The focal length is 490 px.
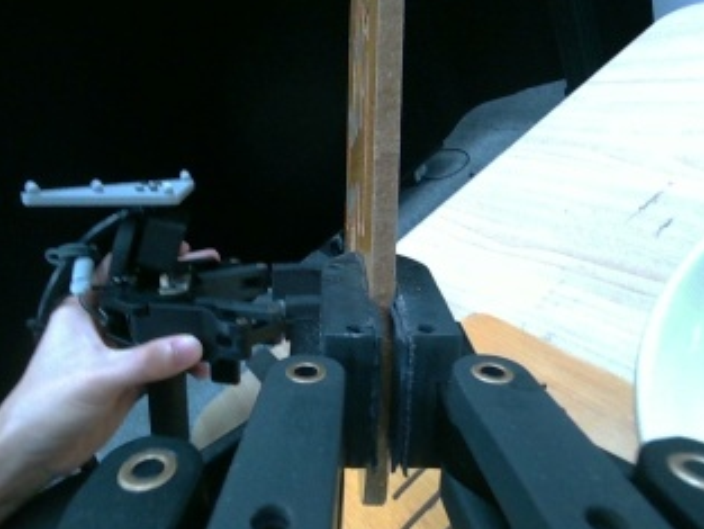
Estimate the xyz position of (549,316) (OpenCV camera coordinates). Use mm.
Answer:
(110, 29, 278)

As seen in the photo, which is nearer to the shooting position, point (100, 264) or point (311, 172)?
point (100, 264)

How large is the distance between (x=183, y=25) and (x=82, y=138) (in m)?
0.318

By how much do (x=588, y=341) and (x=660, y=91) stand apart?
26.0 cm

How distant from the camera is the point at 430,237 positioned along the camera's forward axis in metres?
0.393

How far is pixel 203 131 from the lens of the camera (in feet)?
3.586

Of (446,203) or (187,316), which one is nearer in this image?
(187,316)

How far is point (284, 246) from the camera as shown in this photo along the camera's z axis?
129.1cm

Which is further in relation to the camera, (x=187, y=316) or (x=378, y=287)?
(x=187, y=316)

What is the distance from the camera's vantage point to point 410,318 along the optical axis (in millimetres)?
82

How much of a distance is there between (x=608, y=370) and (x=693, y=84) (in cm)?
27.7

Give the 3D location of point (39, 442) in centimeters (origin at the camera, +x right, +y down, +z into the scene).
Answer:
(-14.9, 8.5, 22.4)

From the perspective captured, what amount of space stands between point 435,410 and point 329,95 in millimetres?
1245

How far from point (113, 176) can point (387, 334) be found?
107.5cm

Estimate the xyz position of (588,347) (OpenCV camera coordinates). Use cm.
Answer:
(11.9, 4.2, 25.2)

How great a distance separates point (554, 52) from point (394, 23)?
1.585 metres

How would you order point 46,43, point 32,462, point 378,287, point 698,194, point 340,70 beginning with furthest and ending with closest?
point 340,70, point 46,43, point 698,194, point 32,462, point 378,287

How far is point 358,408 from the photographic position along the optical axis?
81 mm

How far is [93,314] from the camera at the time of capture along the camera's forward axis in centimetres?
24.8

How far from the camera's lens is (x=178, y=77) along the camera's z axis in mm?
1033

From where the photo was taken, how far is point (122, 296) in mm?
246

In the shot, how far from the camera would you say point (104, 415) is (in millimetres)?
237

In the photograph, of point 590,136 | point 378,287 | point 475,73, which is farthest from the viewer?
point 475,73
